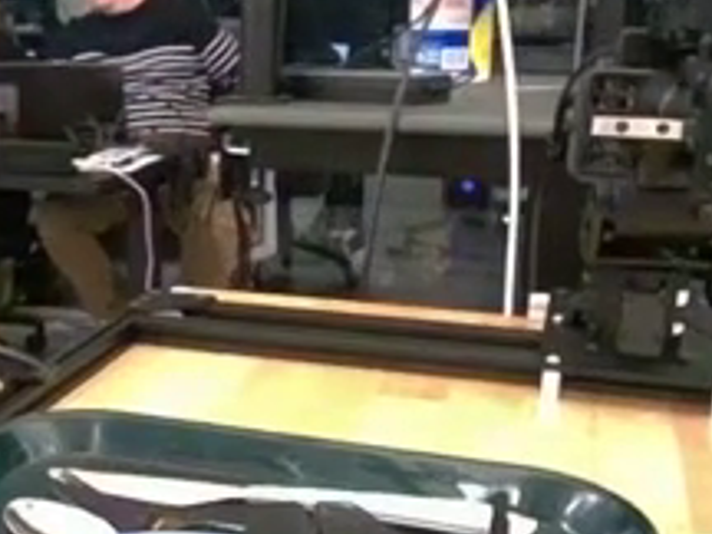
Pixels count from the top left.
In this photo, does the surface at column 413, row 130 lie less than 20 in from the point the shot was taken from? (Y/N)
N
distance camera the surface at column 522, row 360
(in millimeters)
792
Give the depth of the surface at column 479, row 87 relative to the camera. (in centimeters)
125.0
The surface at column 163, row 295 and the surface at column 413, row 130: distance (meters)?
0.349
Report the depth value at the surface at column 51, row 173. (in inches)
77.9
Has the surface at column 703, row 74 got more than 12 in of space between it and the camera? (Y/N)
Y
